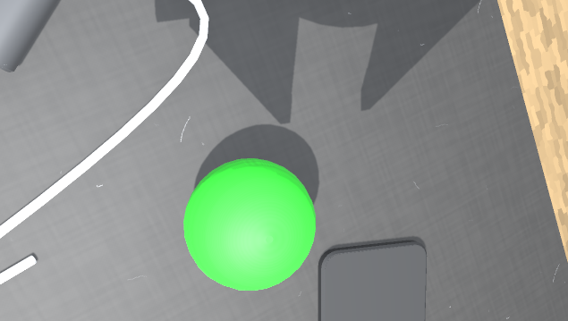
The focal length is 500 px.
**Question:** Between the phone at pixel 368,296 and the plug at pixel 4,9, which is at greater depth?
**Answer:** The phone is further.

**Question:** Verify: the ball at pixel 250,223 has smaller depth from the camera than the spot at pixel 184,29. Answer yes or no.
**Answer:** yes

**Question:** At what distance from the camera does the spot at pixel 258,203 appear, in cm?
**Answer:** It's about 22.3 cm away.

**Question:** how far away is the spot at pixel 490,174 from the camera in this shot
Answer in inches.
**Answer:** Looks like 13.4 in.

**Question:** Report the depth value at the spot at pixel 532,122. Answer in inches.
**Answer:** About 59.1 in from the camera.

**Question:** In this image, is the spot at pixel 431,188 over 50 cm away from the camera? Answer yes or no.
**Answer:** no

